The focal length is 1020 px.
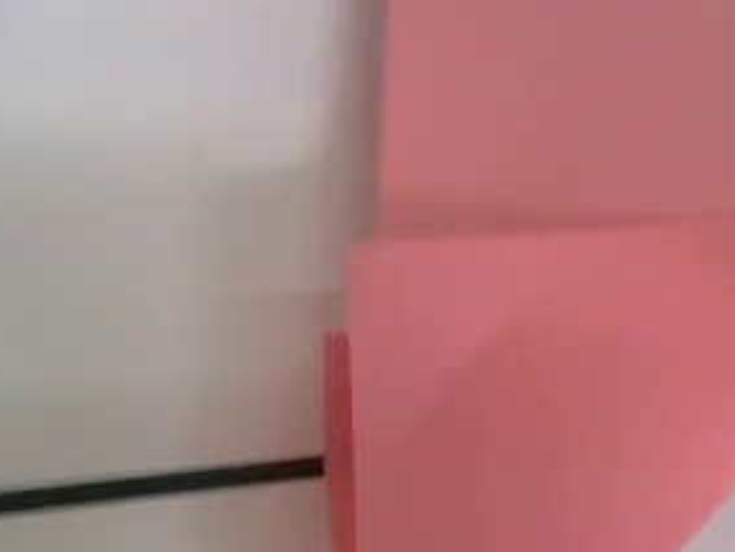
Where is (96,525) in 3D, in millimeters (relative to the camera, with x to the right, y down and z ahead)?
(-42, 39, 164)

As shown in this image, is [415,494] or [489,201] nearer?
[415,494]

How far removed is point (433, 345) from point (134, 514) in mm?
56

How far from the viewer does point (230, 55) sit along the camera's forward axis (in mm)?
195

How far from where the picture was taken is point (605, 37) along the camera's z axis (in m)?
0.20

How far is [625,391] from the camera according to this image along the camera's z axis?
143mm

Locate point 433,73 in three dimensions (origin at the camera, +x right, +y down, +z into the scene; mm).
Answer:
(13, -38, 195)

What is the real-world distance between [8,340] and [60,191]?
0.03m

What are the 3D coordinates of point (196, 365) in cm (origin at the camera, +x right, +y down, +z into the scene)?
(-2.8, 1.5, 17.6)

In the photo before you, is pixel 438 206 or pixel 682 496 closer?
pixel 682 496

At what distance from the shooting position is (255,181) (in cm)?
18.9

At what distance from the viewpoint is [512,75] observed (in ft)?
0.64

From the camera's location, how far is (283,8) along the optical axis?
201mm

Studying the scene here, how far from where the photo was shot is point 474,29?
0.20 metres

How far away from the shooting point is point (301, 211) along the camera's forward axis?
19.0 cm

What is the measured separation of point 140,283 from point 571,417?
0.251ft

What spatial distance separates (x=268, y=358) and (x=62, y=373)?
3.3 cm

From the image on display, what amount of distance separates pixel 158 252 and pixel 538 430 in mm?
73

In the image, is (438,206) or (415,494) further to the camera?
(438,206)

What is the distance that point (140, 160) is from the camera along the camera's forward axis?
0.602 ft

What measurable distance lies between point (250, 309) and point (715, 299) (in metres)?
0.08
